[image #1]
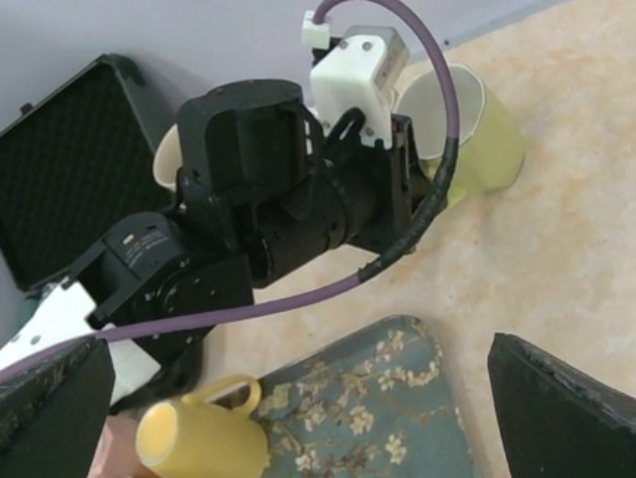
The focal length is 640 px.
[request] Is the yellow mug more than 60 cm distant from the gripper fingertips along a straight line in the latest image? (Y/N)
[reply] N
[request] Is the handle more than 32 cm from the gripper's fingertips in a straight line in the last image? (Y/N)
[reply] Y
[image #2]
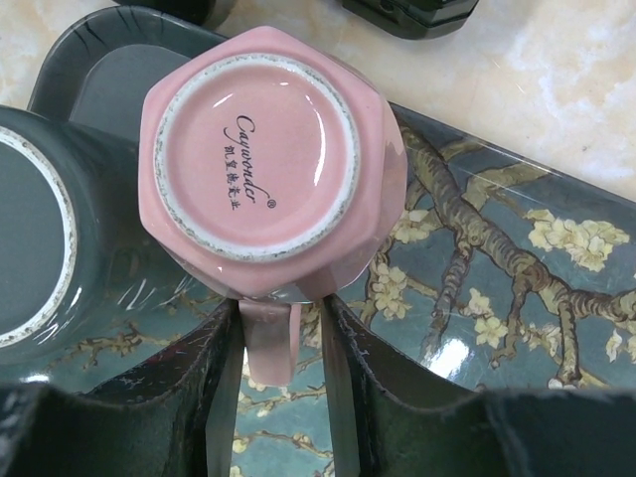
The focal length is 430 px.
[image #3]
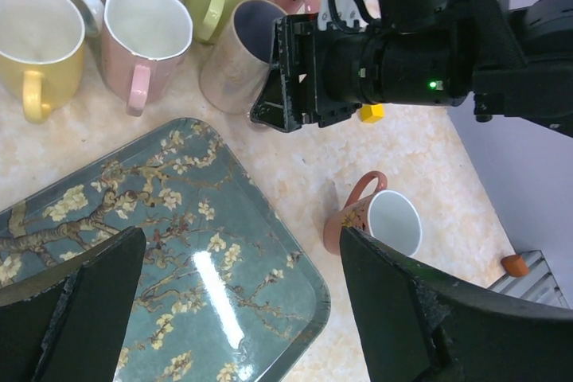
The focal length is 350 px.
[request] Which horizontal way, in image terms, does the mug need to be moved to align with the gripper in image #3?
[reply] left
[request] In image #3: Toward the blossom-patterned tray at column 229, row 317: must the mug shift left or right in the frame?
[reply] left
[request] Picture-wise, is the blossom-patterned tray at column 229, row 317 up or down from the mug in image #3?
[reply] down
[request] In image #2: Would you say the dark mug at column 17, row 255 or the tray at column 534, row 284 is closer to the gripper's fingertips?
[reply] dark mug
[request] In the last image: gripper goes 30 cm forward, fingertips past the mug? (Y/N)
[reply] Y
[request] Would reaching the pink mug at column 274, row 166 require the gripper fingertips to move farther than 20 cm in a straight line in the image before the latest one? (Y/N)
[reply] N
